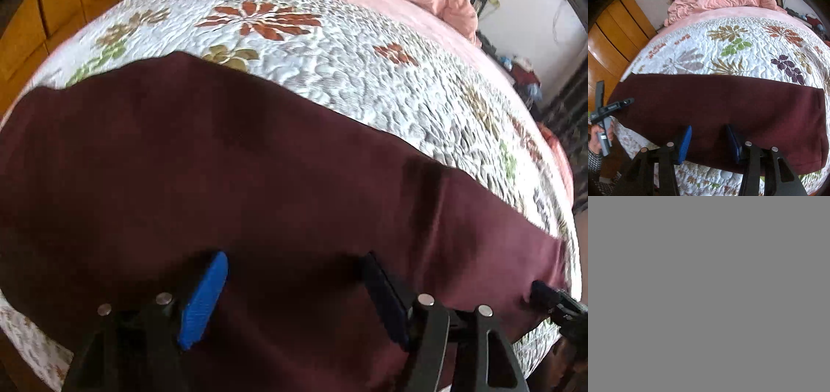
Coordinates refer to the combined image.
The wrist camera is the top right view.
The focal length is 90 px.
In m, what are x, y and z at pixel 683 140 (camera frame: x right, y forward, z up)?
(-0.025, 0.084, -0.037)

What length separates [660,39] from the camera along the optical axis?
1.516 ft

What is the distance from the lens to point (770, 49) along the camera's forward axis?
161 millimetres

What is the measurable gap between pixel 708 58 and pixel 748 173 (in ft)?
0.729

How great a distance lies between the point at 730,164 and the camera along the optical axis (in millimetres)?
96

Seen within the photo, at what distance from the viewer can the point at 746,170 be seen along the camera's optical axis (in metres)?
0.048

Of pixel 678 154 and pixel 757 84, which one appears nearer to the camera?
pixel 678 154

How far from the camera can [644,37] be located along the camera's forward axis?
1309 mm

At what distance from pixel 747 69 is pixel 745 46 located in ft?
0.280

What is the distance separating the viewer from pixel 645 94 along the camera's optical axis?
0.205 m

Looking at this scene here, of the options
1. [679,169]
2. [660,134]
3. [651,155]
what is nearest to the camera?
[651,155]

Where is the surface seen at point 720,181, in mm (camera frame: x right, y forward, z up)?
(15, 90, -105)

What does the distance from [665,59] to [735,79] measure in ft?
0.845

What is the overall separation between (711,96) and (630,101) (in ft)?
0.833

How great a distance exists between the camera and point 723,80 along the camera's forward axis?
0.153 m

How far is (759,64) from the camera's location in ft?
0.507

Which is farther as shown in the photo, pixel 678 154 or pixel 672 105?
pixel 672 105

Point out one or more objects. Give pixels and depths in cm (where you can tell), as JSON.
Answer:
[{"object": "glossy wooden cabinet", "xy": [604, 49]}, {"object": "white quilt", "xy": [754, 49], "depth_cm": 17.5}]
